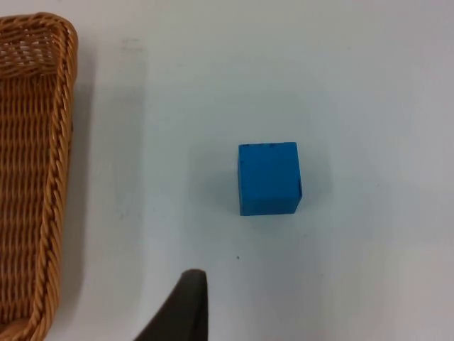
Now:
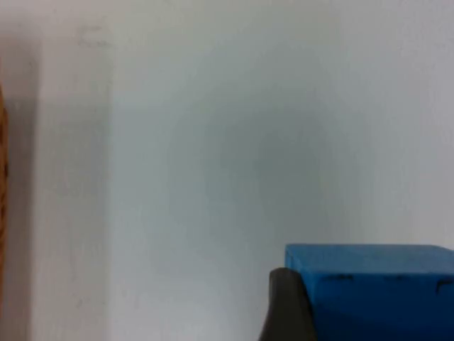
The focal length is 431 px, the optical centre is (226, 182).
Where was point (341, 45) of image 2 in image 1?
[307, 47]
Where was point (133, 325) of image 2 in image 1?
[160, 230]
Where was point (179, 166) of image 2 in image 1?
[193, 125]
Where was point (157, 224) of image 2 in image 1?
[178, 163]
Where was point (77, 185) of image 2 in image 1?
[121, 138]
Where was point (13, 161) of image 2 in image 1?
[76, 123]
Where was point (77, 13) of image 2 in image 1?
[123, 30]
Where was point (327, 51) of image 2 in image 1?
[297, 51]
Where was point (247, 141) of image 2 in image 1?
[242, 109]
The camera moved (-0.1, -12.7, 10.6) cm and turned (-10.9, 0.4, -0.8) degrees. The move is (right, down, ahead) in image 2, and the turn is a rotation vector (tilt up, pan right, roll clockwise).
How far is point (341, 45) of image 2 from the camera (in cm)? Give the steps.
Same point in image 1: (307, 47)
Lens distortion: small
Corrected for the turn = (307, 47) rotated by (10.9, -0.4, 0.8) degrees = (313, -48)
Shift in y = -48 − 45 = -93 px
Pixels from centre = -48 − 182 = -230 px
Depth = (focal length × move down − pixels from centre × move ahead) ÷ shift = (431 × (-12.7) − (-230) × 10.6) ÷ (-93) = (-5473.7 − (-2438)) ÷ (-93) = -3035.7 ÷ (-93) = 32.6 cm
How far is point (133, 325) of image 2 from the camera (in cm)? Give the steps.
Same point in image 1: (160, 230)
Lens distortion: small
Corrected for the turn = (160, 230) rotated by (10.9, -0.4, 0.8) degrees = (157, 147)
Shift in y = 147 − 325 = -178 px
Pixels from centre = 147 − 182 = -35 px
Depth = (focal length × move down − pixels from centre × move ahead) ÷ shift = (431 × (-12.7) − (-35) × 10.6) ÷ (-178) = (-5473.7 − (-371)) ÷ (-178) = -5102.7 ÷ (-178) = 28.7 cm
